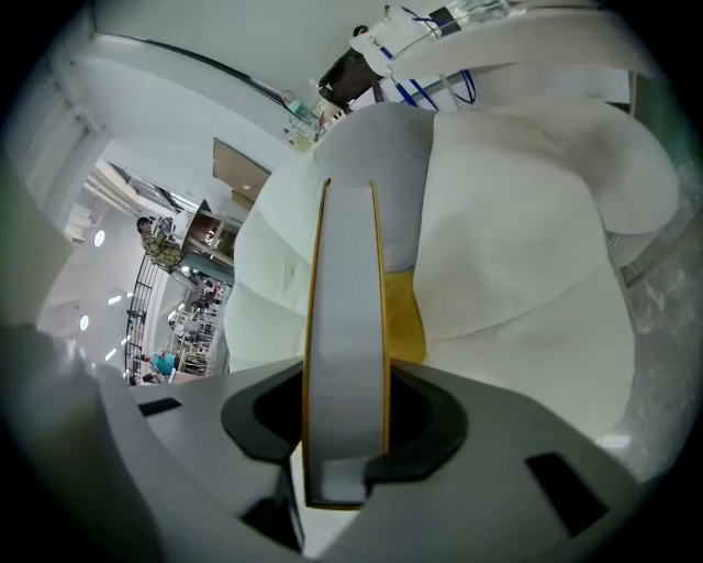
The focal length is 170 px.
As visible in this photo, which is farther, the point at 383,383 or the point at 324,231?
the point at 324,231

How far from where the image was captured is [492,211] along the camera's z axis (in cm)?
10.8

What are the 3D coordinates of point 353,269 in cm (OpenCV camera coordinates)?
(0.2, -0.5, 9.2)

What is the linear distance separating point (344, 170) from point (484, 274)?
0.286 m

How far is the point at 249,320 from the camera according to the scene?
0.460m

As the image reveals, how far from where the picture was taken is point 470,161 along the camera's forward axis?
12.4cm

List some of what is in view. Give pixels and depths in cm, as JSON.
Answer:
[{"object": "book", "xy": [345, 308], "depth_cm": 8.4}]

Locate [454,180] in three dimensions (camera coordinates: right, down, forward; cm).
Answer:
(11.1, -10.4, 14.6)

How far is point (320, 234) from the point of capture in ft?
0.315

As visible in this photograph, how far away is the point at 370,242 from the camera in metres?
0.097

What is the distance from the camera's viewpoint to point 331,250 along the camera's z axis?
0.309 ft

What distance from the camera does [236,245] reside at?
47.8 centimetres

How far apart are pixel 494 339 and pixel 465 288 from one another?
0.045 m

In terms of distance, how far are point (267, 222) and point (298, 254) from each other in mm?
134

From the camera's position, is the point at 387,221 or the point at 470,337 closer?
the point at 470,337

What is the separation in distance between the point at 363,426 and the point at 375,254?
0.091 meters

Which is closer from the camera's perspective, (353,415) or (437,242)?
(353,415)

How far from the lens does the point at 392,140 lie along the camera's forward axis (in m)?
0.194
